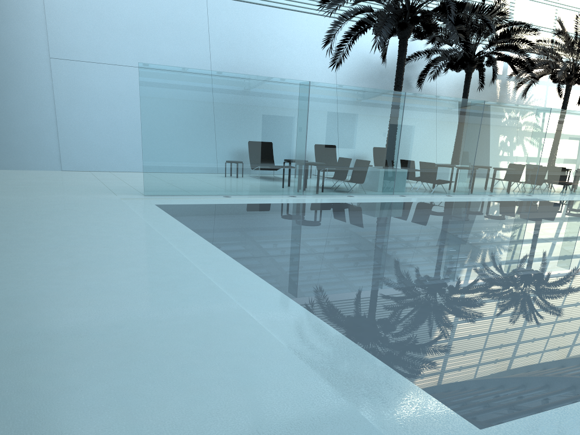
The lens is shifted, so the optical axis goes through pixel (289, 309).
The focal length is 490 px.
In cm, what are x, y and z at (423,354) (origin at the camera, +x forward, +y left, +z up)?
(369, -100, -34)

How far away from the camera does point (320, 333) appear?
155 inches

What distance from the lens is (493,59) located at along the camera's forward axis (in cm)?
1722

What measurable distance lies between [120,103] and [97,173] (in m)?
2.47

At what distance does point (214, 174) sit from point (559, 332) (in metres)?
8.81

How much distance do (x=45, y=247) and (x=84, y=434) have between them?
4.24 m

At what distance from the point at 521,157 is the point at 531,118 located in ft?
3.76

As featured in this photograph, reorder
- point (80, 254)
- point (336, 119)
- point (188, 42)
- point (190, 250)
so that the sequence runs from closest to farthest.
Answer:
point (80, 254), point (190, 250), point (336, 119), point (188, 42)

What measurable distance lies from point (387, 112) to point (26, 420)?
40.7 feet

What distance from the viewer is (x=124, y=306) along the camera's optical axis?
419cm

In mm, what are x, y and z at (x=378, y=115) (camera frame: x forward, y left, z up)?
(12736, -2286, 5007)

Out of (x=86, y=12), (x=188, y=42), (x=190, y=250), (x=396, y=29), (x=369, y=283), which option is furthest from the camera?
(x=188, y=42)

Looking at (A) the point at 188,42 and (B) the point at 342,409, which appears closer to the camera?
(B) the point at 342,409

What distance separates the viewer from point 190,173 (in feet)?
36.5

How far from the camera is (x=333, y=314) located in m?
4.40

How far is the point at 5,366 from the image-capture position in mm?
3065

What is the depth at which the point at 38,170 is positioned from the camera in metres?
14.9

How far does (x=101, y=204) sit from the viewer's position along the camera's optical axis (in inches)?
370

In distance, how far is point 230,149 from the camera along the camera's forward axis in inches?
447

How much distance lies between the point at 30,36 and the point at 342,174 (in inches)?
401

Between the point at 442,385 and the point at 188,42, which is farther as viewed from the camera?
the point at 188,42

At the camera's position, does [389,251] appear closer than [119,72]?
Yes

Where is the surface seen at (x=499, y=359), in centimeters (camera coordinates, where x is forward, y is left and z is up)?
(367, -155, -38)
